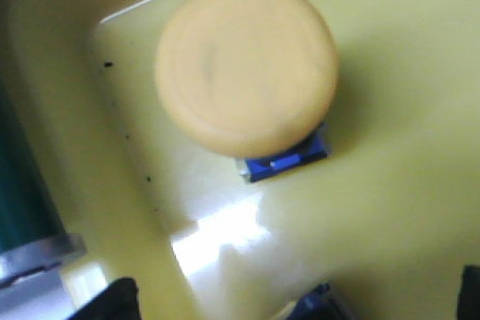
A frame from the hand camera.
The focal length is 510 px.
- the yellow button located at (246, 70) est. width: 3.5 centimetres
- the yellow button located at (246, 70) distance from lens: 10.0 centimetres
